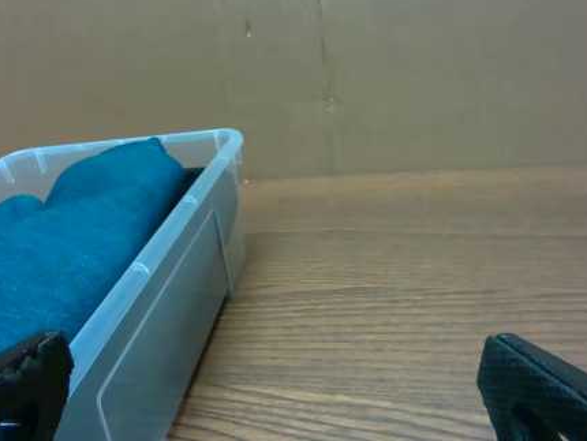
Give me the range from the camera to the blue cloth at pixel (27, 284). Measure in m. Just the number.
0.252
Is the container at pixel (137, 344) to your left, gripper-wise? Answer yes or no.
yes
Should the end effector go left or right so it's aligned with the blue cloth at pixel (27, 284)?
left
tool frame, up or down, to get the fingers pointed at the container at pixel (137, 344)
down
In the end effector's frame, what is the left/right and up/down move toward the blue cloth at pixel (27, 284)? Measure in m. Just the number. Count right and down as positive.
(-0.142, 0.081)
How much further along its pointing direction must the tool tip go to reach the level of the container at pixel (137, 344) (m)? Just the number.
0.116
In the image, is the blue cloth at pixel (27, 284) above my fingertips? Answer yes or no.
yes
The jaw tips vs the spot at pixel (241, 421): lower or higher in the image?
higher
